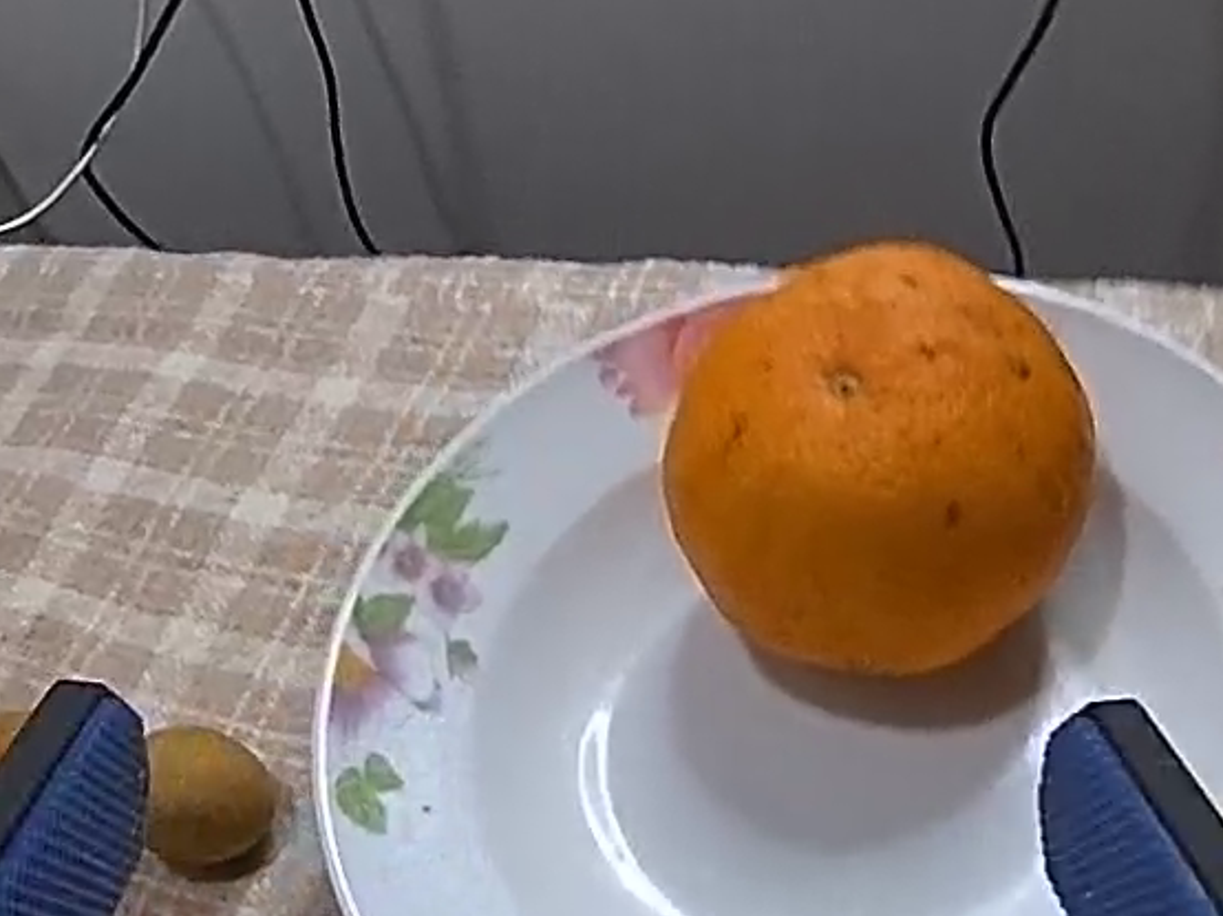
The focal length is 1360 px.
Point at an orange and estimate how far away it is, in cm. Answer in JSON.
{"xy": [875, 464], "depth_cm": 20.3}
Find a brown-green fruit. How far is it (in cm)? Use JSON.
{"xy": [213, 804], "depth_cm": 23.1}
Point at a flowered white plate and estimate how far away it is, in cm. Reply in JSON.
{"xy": [727, 912], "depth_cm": 20.9}
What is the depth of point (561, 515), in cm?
26.0
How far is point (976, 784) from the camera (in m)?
0.215
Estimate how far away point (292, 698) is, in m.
0.268
